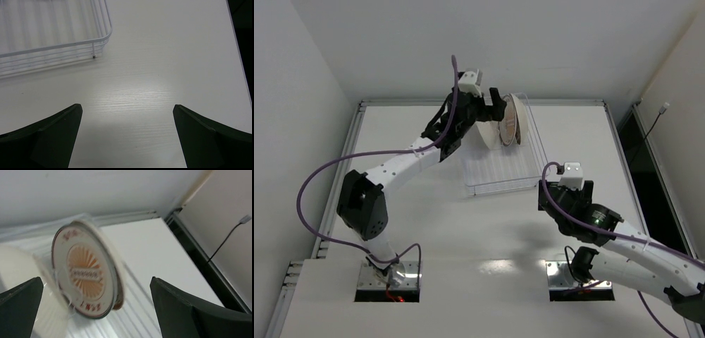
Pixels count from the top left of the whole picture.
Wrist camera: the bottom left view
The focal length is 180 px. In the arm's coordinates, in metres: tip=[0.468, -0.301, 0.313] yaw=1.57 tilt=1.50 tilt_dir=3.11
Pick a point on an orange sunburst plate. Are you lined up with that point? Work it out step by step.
Orange sunburst plate: at (85, 271)
Going straight down, the gripper lands at: (60, 336)
Gap right in the picture ≈ 0.037 m
Gap up in the picture ≈ 0.133 m
Picture right, in the arm's axes = (cos(yaw), sin(yaw)) = (cos(1.57), sin(1.57)) = (0.001, 1.000)
Picture up, in the arm's axes = (-sin(yaw), cos(yaw)) = (-1.000, 0.001)
Move = gap right · picture right + gap up · picture up = 0.037 · (0.001, 1.000) + 0.133 · (-1.000, 0.001) = (-0.133, 0.037) m
Goal = tip + move = (0.468, -0.301) + (-0.133, 0.037) = (0.335, -0.264) m
Length of the move = √((-0.133)² + 0.037²) = 0.138 m
Lined up (within 0.02 m)? 0.138 ≥ 0.02, so no
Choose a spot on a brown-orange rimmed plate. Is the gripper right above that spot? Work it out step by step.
Brown-orange rimmed plate: at (119, 299)
Going straight down, the gripper lands at: (60, 336)
Gap right in the picture ≈ 0.094 m
Gap up in the picture ≈ 0.064 m
Picture right, in the arm's axes = (cos(yaw), sin(yaw)) = (cos(1.57), sin(1.57)) = (0.001, 1.000)
Picture up, in the arm's axes = (-sin(yaw), cos(yaw)) = (-1.000, 0.001)
Move = gap right · picture right + gap up · picture up = 0.094 · (0.001, 1.000) + 0.064 · (-1.000, 0.001) = (-0.064, 0.094) m
Goal = tip + move = (0.468, -0.301) + (-0.064, 0.094) = (0.404, -0.207) m
Length of the move = √((-0.064)² + 0.094²) = 0.114 m
Lined up (within 0.02 m)? 0.114 ≥ 0.02, so no
